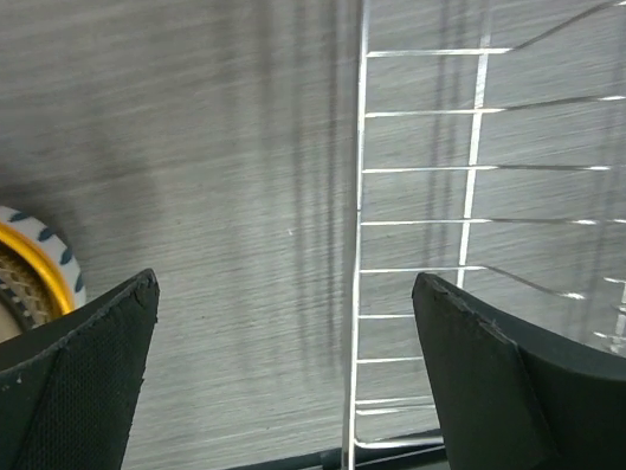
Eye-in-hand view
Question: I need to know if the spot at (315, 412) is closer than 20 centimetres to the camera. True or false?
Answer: False

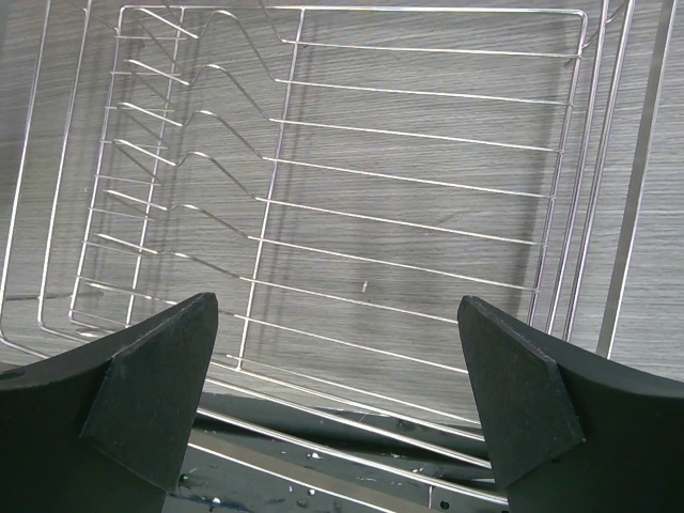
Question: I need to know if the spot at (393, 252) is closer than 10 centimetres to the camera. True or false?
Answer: False

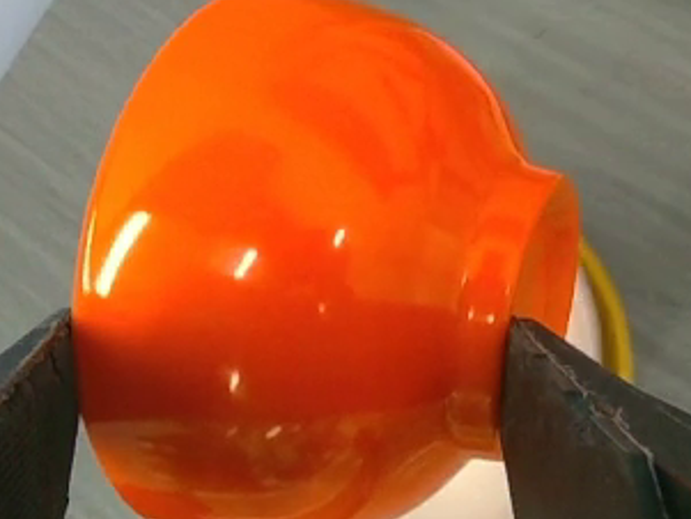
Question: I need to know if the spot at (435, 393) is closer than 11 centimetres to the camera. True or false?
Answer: False

